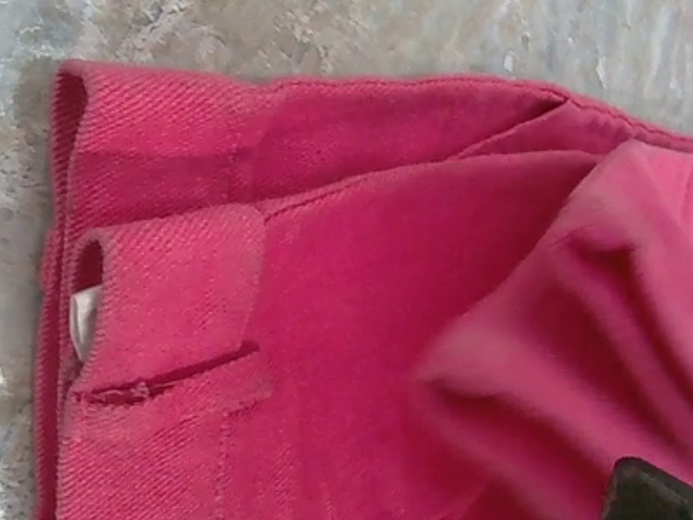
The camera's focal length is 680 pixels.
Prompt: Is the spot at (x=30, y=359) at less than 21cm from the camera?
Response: yes

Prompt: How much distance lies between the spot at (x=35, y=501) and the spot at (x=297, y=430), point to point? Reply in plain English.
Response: Around 7.3cm, point to point.

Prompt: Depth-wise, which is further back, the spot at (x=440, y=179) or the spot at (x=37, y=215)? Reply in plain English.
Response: The spot at (x=440, y=179), it's more distant.

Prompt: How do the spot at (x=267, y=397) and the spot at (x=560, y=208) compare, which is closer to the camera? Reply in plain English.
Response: I'd say the spot at (x=267, y=397).

